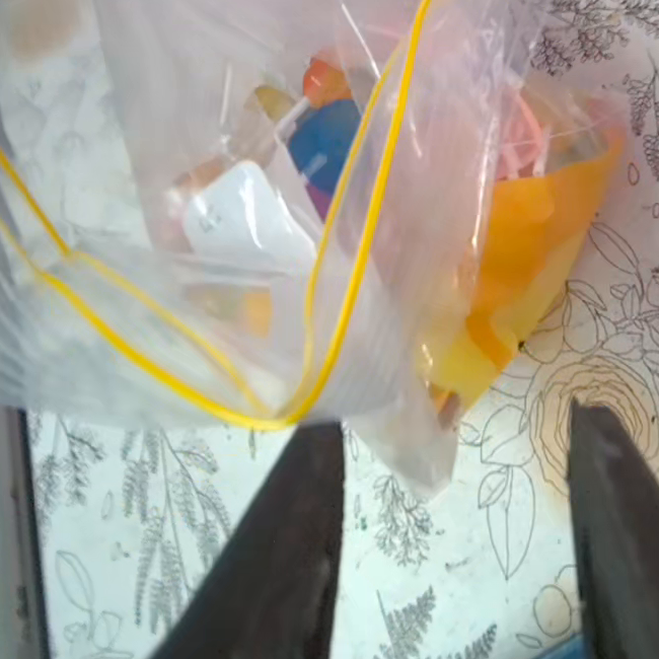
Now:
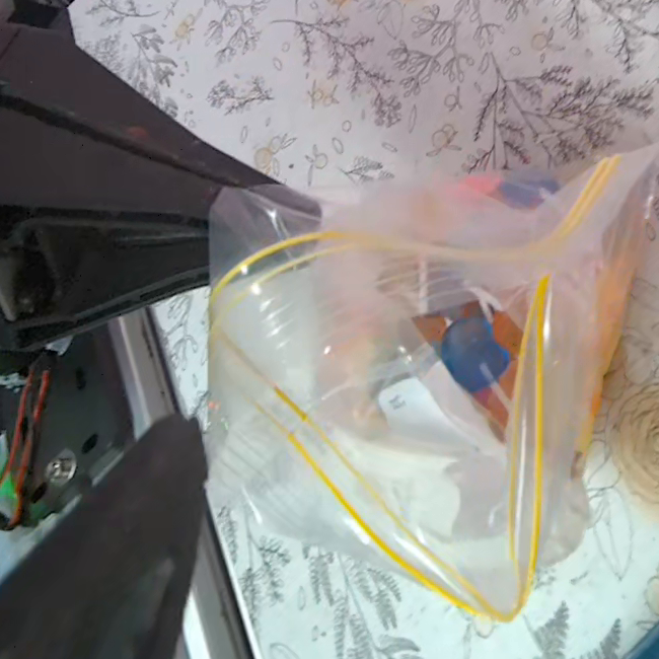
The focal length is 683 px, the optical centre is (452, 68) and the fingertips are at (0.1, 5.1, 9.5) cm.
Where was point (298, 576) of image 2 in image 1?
[109, 478]
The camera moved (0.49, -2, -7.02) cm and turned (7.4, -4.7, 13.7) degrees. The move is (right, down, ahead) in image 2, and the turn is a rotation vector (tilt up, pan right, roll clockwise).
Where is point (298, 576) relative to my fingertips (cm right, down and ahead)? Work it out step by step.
Match in image 1: (109, 478)
Lens distortion: small, but non-square pixels can throw off triangulation
Depth ≈ 28.7 cm
Right of the camera ≈ -6.5 cm
Down from the camera ≈ 20.0 cm
Offset = (right, down, depth) - fingertips = (-6.5, 20.0, 28.7) - (0.1, 5.1, 9.5) = (-6.6, 14.9, 19.2) cm
Between the fingers? no
